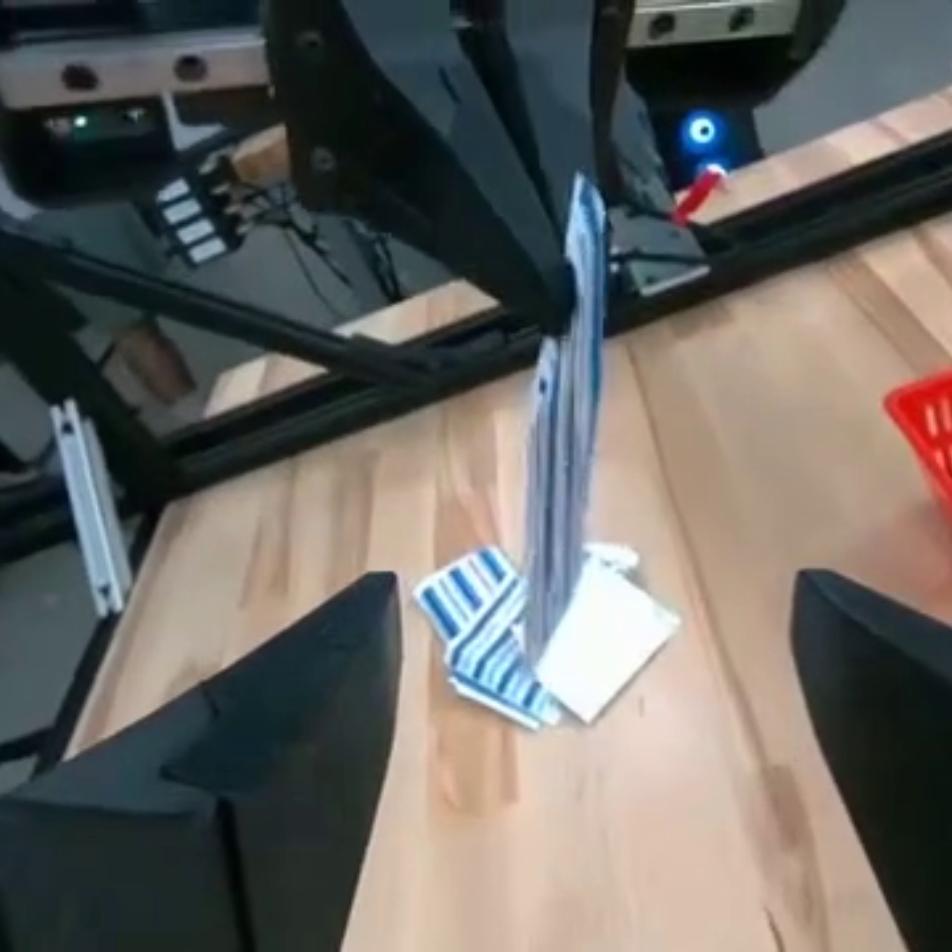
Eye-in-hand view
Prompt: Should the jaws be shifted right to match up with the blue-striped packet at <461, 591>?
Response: Nope.

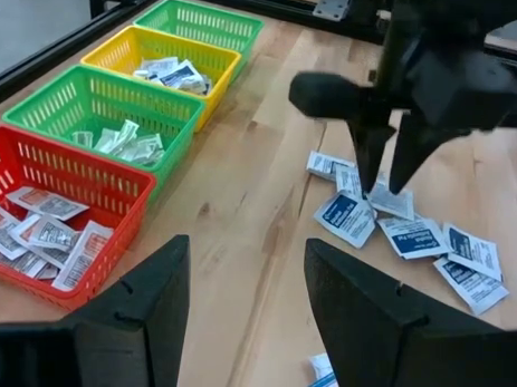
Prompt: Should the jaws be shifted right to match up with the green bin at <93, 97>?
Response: Nope.

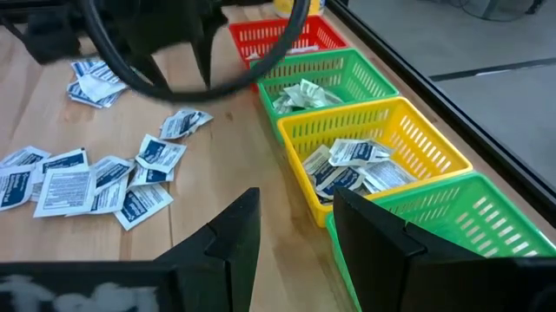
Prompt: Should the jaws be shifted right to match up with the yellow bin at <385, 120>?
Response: Yep.

